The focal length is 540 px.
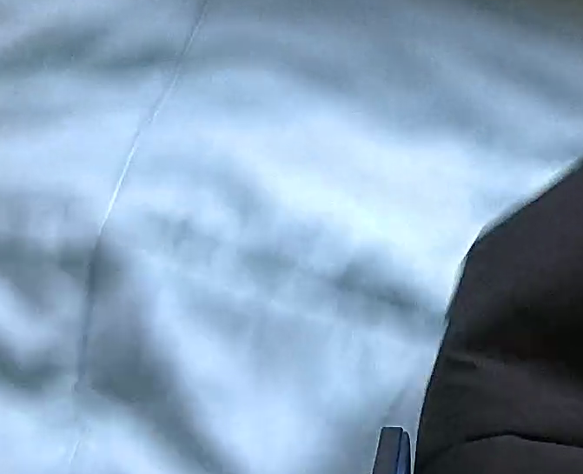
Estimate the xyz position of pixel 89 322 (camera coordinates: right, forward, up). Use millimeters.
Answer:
(-79, 194, -30)

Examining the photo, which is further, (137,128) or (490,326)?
(137,128)

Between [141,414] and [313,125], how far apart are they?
153 millimetres

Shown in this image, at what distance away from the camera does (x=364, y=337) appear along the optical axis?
0.705ft

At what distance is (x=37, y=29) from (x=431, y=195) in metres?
0.227

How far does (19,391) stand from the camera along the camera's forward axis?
177 millimetres

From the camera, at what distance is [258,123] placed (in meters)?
0.252

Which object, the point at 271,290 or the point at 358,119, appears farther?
the point at 358,119

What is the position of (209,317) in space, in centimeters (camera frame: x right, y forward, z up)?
(-3.2, 20.5, -3.0)

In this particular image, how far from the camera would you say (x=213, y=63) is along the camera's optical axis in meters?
0.263

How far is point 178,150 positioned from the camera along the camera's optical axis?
0.236 metres

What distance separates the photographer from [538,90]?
298 millimetres

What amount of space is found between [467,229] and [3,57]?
0.834ft

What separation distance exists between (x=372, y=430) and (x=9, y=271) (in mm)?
158

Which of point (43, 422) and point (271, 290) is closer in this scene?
point (43, 422)

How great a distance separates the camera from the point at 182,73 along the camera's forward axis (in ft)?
0.841

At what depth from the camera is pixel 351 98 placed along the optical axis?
271mm
